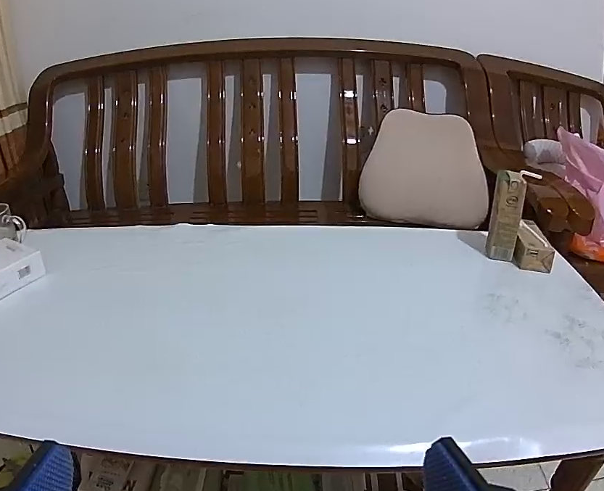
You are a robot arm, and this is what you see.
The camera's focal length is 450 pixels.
Estimate the distance from the camera to the spot at pixel x=389, y=64. Answer: 59.1 inches
Estimate the distance from the camera to the spot at pixel x=429, y=55. Answer: 57.5 inches
Estimate the distance from the camera to the spot at pixel x=258, y=228. Answer: 29.3 inches
Estimate the distance from the camera to the spot at pixel x=72, y=427. Answer: 13.1 inches
Estimate the distance from the camera to the spot at pixel x=354, y=323. Answer: 19.4 inches
Estimate the distance from the camera to the spot at pixel x=555, y=34. Answer: 58.0 inches
